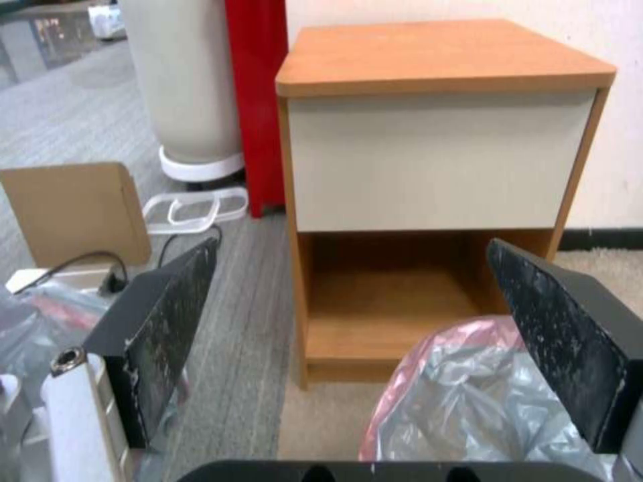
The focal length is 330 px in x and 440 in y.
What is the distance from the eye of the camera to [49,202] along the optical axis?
2.713 ft

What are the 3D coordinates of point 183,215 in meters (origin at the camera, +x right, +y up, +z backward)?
(-0.451, 0.067, -1.054)

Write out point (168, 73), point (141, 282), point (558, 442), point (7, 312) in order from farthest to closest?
point (168, 73) → point (7, 312) → point (558, 442) → point (141, 282)

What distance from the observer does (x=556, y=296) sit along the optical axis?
0.088 meters

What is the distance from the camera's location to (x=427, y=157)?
414 mm

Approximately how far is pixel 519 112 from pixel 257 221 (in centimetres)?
77.9

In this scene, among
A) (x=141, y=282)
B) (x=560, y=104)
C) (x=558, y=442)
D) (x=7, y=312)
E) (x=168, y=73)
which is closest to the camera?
(x=141, y=282)

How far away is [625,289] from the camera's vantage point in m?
0.791

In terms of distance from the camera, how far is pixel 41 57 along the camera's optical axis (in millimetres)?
2962

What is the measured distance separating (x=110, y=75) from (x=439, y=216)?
2.774 meters

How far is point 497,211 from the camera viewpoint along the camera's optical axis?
17.52 inches

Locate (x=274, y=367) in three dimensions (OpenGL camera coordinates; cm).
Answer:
(-9.9, -19.2, -67.0)

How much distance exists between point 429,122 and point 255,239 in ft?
2.176

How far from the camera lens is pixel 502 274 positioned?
11.3cm

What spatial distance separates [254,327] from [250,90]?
471 mm

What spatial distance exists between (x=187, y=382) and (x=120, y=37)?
3.919 meters

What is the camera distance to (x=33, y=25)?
4.303m

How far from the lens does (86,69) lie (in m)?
2.592

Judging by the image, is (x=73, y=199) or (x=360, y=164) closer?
(x=360, y=164)

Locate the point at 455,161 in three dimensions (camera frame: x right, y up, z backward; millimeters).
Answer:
(171, 78, -415)

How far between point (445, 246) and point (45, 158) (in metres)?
1.688

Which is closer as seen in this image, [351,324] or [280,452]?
[280,452]
